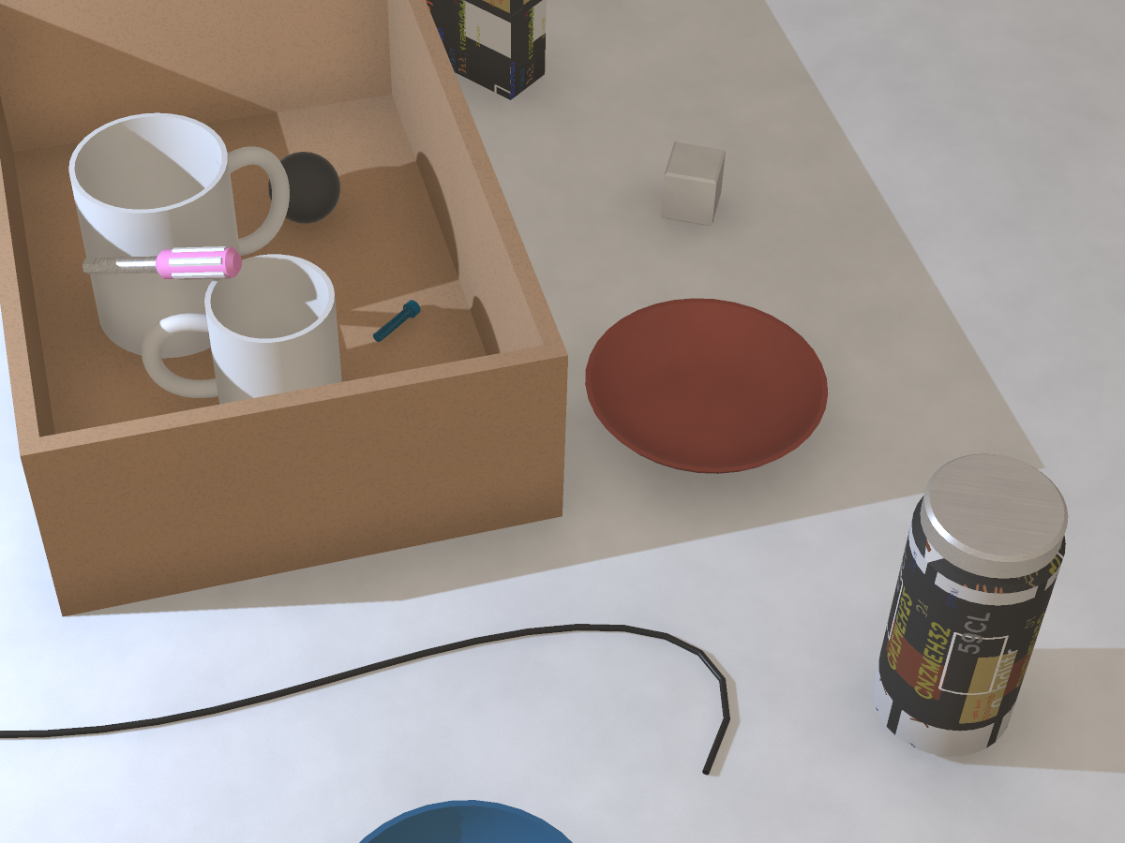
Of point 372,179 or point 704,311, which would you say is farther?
point 372,179

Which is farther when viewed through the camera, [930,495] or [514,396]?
[514,396]

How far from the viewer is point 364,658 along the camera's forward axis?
97.4cm

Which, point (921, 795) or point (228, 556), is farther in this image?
point (228, 556)

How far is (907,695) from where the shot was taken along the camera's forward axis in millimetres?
918

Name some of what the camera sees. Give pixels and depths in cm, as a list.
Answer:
- bolt [397,319]: 112.5 cm
- bowl [706,385]: 110.3 cm

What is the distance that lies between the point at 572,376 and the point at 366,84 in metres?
0.28

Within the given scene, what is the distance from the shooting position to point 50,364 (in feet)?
3.62

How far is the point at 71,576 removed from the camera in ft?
3.17

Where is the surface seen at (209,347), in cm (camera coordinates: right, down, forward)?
(-19.9, -4.2, 111.5)

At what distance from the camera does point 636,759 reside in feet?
3.08

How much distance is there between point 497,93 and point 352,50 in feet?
0.33

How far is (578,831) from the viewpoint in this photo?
910mm

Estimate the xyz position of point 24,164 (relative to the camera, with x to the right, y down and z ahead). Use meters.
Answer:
(-0.333, -0.159, 1.221)

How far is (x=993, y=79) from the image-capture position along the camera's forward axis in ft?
4.29

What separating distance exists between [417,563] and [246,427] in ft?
0.45

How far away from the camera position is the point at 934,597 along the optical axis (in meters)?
0.86

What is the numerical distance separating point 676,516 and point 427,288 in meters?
0.22
